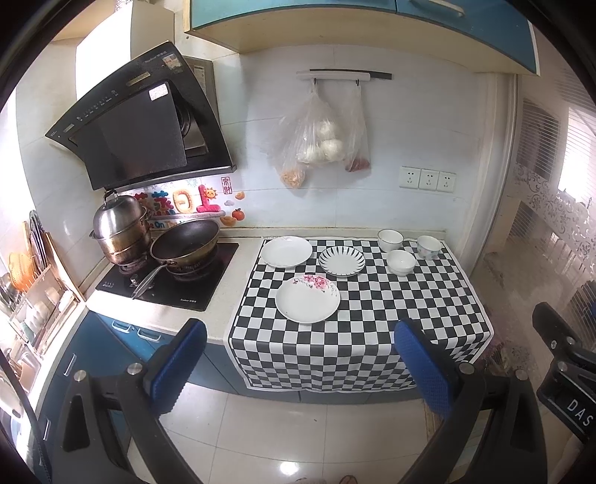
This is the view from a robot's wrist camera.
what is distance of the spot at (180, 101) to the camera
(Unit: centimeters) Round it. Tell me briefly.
From where the picture was taken, the spot at (180, 101) is about 52cm away.
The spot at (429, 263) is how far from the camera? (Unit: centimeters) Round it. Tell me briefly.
Relative to the camera, the spot at (429, 263) sits at a depth of 82cm.
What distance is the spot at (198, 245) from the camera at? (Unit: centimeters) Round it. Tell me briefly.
The spot at (198, 245) appears at a camera distance of 91cm.
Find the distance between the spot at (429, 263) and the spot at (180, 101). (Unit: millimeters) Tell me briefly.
A string stretched from the spot at (429, 263) to the spot at (180, 101) would measure 1073mm.
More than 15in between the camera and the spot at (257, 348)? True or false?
true
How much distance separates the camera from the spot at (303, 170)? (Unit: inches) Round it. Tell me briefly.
Along the camera's viewing axis, the spot at (303, 170) is 32in out.
